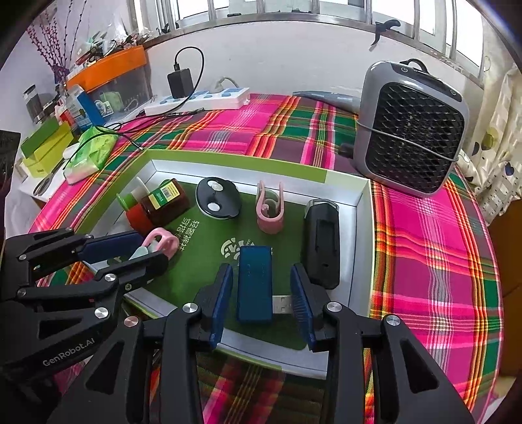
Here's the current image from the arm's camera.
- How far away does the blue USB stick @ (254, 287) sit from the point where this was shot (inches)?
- 4.7in from the camera.
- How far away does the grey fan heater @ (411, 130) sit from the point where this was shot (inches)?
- 5.0in from the camera.
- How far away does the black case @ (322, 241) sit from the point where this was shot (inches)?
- 5.1in from the camera.
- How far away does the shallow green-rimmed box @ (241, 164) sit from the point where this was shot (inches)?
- 7.0in from the camera.
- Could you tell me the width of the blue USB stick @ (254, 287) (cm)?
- Approximately 2.1cm.
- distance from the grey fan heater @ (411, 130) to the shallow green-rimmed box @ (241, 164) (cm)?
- About 16.3cm.
